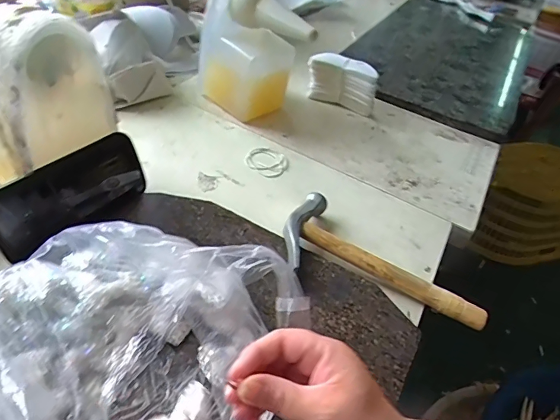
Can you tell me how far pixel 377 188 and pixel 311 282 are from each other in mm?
240

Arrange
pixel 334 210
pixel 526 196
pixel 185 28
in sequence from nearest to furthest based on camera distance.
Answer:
1. pixel 334 210
2. pixel 185 28
3. pixel 526 196

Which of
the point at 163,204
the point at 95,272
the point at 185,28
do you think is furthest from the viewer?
the point at 185,28

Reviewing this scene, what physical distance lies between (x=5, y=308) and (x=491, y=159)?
748 millimetres

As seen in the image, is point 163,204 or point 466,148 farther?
point 466,148

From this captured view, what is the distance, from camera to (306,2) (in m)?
1.153

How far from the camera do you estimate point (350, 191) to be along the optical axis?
1.996 feet

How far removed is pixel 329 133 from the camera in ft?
2.372

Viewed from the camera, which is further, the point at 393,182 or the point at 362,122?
the point at 362,122

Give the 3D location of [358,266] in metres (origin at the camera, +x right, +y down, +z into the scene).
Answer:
(0.087, 0.063, 0.476)

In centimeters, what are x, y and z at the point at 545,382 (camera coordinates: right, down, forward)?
(56.5, 36.8, 90.6)

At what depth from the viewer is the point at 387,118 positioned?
78.6cm

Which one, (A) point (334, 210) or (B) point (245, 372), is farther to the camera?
(A) point (334, 210)

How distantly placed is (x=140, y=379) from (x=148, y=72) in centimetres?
48.0

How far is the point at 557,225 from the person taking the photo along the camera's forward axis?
180.4 cm

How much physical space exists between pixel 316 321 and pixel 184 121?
395 millimetres

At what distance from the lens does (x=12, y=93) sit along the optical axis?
0.368 meters

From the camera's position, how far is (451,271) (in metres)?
1.624

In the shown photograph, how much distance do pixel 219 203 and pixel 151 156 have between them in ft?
0.421

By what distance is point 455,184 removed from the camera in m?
0.686

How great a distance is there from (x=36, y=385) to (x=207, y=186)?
0.303 meters

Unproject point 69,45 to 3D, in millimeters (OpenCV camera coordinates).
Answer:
(-199, -155, 401)

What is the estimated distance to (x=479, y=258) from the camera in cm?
176.1
